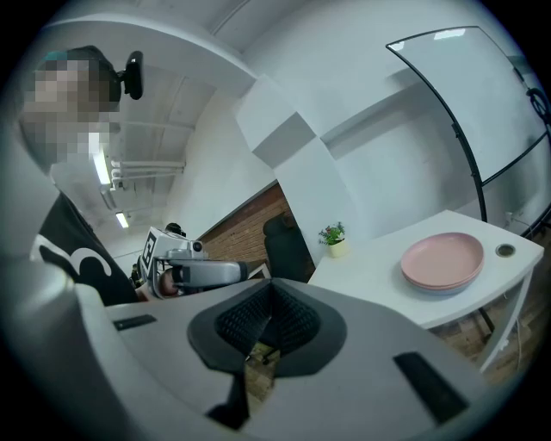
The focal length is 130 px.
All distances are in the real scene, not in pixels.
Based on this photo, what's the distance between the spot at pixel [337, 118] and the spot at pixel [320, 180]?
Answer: around 42.6 centimetres
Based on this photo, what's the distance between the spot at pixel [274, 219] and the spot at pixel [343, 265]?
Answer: around 72.0 centimetres
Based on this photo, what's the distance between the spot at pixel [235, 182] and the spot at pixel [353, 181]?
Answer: around 111.8 centimetres
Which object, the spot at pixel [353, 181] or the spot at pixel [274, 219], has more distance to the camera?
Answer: the spot at pixel [274, 219]
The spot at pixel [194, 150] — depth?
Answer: around 180.2 centimetres
